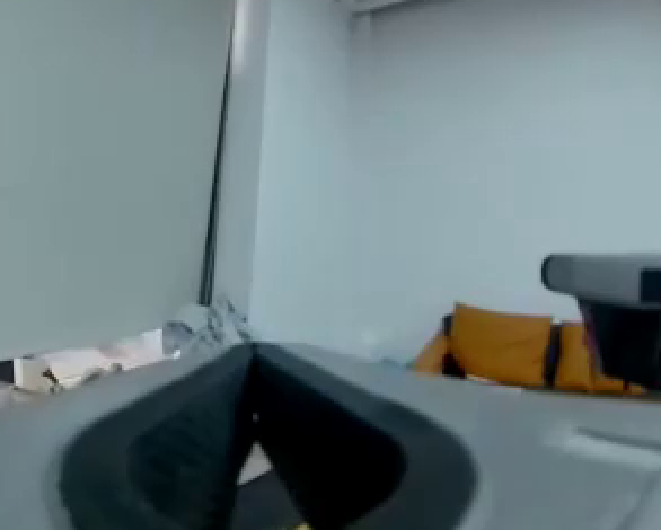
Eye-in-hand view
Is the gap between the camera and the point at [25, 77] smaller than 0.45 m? No.
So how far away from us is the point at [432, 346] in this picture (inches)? Roughly 73.8 in.
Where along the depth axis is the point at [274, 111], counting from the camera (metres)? Roughly 1.392 m.
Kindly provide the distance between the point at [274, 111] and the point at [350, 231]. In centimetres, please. Roughly 101.5 cm.
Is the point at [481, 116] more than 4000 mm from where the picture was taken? No.
